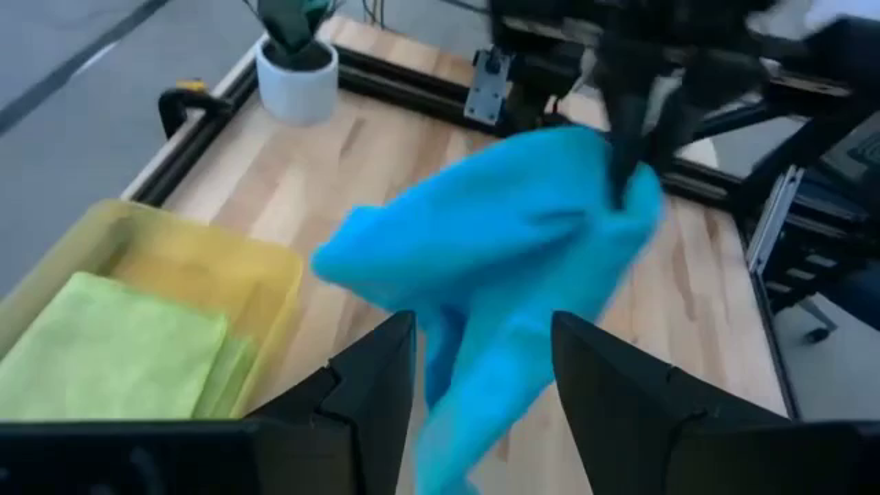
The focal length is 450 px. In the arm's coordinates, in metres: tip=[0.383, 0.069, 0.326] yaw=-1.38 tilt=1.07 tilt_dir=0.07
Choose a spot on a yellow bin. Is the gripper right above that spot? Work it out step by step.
Yellow bin: pixel (205, 255)
Where the gripper would land: below the image
Error right in the image ~ -0.186 m
Error up in the image ~ 0.215 m
Image right, in the arm's axes = (cos(yaw), sin(yaw)) = (cos(-1.38), sin(-1.38)) = (0.190, -0.982)
Image up, in the arm's axes = (-sin(yaw), cos(yaw)) = (0.982, 0.190)
Move = error right * image right + error up * image up = -0.186 * (0.190, -0.982) + 0.215 * (0.982, 0.190) = (0.176, 0.224) m
New position = tip + move = (0.383, 0.069) + (0.176, 0.224) = (0.559, 0.293) m
Length of the move = sqrt(0.176**2 + 0.224**2) = 0.285 m
Lined up (within 0.02 m)? 0.285 >= 0.02, so no
